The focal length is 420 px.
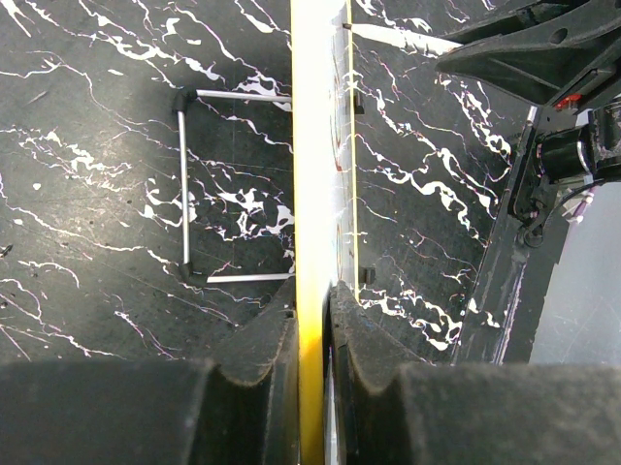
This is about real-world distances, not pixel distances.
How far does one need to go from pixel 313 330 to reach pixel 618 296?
0.685 metres

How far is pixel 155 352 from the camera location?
31.9 centimetres

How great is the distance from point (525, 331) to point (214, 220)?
40.0cm

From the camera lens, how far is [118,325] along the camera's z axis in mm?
309

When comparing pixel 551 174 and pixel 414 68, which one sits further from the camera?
pixel 551 174

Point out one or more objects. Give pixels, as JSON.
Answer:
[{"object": "wire stand", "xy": [185, 184]}]

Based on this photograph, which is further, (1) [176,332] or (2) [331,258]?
(1) [176,332]

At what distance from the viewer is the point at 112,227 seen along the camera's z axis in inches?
12.27

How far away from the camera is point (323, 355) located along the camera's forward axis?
10.5cm

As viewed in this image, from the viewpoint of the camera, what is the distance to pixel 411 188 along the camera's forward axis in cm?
44.0

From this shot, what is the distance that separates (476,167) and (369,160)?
15.4 cm

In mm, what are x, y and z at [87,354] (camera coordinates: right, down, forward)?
(-158, 86, 299)

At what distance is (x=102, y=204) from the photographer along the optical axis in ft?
1.016

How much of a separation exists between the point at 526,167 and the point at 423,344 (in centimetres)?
26.6

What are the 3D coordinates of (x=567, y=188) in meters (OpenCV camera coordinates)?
(0.330, -0.057, 0.527)

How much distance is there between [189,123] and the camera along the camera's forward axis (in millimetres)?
342

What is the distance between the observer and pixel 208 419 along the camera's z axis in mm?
31

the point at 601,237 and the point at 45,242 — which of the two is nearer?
the point at 45,242
